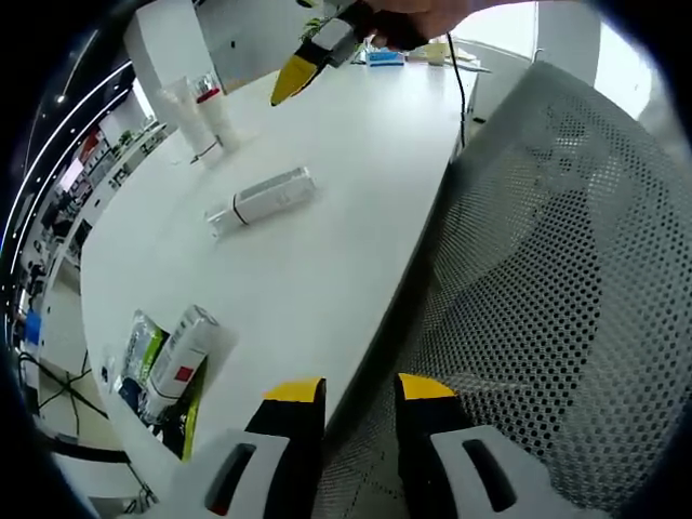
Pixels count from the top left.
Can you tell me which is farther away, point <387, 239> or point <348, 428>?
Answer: Point <387, 239>.
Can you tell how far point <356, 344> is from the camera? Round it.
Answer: 15 cm.
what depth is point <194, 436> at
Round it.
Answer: 12 cm.
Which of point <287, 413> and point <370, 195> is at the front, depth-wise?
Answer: Point <287, 413>.
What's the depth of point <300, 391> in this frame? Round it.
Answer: 9 cm.
